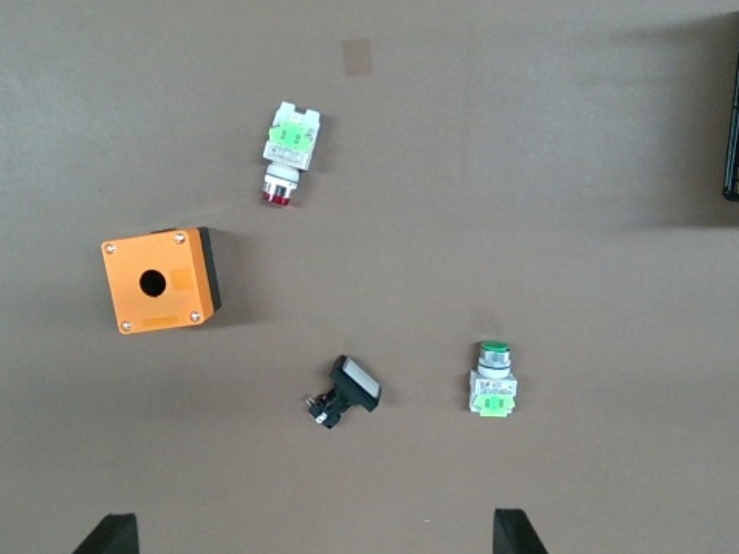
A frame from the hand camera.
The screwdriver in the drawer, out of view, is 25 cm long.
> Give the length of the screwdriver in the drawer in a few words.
25 cm
> What's the distance to the spot at x=302, y=383 from the camera position (centimetres)? Format: JSON
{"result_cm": 55.8}
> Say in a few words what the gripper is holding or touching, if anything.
Nothing, it's empty
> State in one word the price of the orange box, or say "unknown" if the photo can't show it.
Unknown
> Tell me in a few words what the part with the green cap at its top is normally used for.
Pressing to control electrical equipment
> Find the depth of the red button at x=290, y=149. (in centimetres) Format: JSON
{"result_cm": 50.0}
